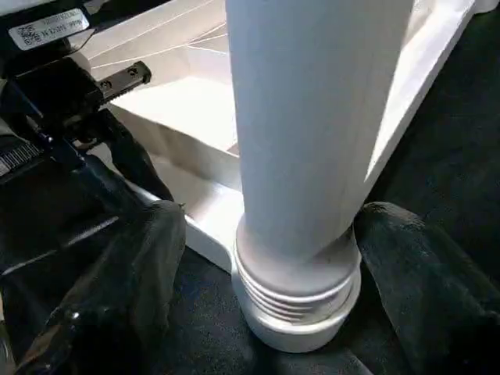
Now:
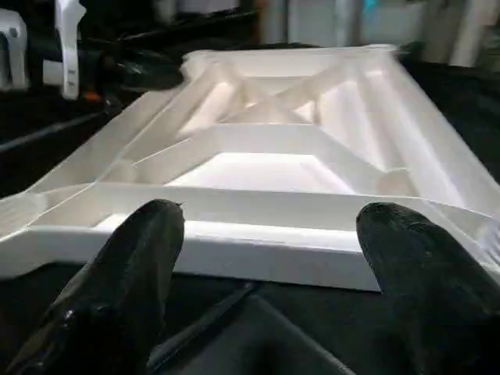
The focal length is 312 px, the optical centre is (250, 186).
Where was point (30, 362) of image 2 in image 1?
on the gripper
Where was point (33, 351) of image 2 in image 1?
on the gripper
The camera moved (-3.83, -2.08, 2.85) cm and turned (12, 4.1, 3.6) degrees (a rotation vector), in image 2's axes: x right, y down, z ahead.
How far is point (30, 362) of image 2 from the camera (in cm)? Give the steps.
In image 1: it moves with the camera, so can't triangulate
Estimated depth: about 5.0 cm
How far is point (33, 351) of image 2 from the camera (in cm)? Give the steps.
In image 1: it moves with the camera, so can't triangulate
Estimated depth: about 5.0 cm
